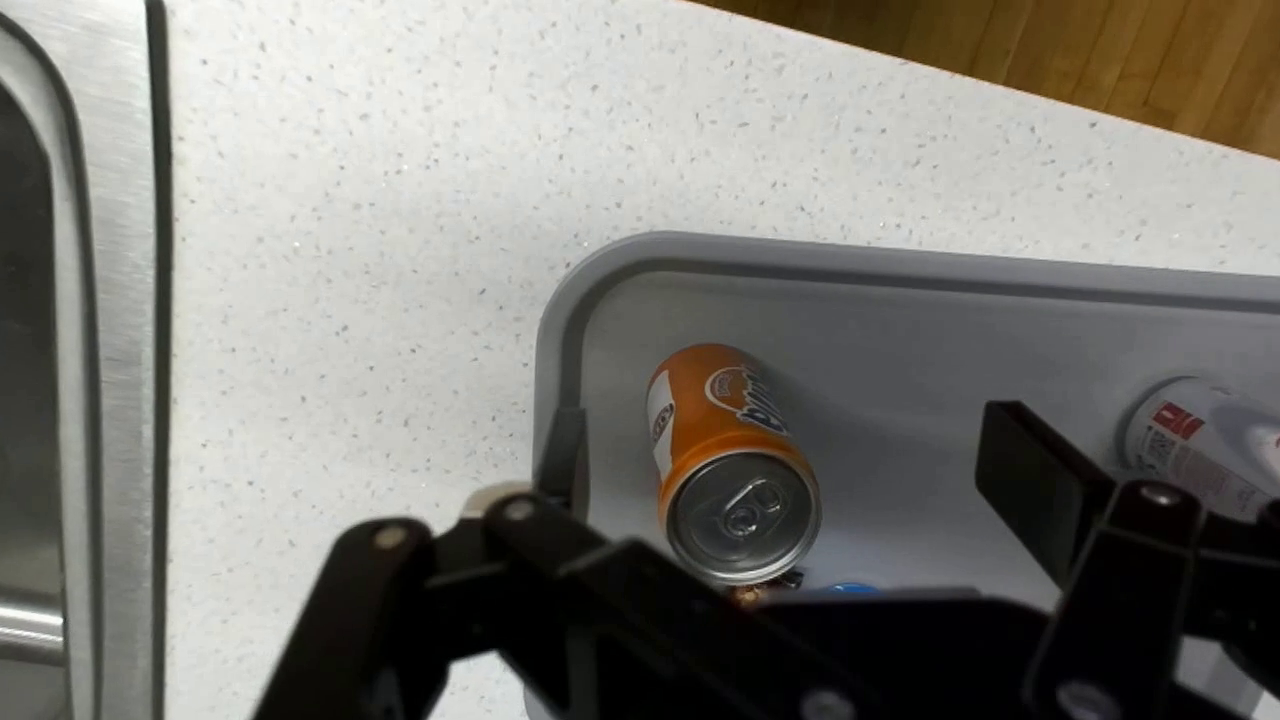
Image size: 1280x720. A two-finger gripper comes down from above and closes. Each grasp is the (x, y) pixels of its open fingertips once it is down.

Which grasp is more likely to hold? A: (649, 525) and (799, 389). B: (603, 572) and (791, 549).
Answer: A

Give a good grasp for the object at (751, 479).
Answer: [[631, 502], [827, 438]]

